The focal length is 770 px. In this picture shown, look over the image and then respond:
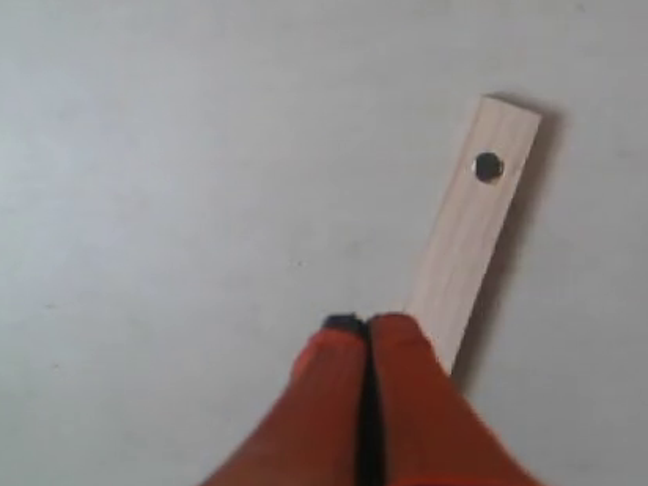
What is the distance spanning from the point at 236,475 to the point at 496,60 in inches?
6.12

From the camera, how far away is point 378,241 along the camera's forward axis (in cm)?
22.1

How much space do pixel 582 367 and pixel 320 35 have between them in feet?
0.383

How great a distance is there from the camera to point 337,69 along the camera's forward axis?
0.717ft

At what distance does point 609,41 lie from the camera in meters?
0.194

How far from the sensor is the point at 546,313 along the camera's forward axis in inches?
8.23

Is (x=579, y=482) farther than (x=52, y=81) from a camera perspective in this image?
No

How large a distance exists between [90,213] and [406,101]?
106 millimetres

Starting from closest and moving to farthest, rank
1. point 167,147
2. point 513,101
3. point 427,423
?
point 427,423
point 513,101
point 167,147

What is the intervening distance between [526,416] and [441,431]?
0.139 m

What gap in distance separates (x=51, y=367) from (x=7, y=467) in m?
0.038

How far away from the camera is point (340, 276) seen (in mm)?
226

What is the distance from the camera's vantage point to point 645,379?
20.3cm

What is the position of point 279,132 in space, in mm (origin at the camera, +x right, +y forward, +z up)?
(-13, 226, 32)

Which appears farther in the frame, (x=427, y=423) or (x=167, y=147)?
(x=167, y=147)

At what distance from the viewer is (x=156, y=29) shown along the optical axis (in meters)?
0.234

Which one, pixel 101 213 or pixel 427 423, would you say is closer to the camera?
pixel 427 423

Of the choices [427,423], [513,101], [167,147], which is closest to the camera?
[427,423]

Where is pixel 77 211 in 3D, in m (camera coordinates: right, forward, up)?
(-0.077, 0.250, 0.010)

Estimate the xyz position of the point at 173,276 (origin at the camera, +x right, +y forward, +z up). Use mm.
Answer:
(-46, 242, -10)

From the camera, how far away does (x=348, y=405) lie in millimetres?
91

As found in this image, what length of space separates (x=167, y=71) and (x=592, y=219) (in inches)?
5.16

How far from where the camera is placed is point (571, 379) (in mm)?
209
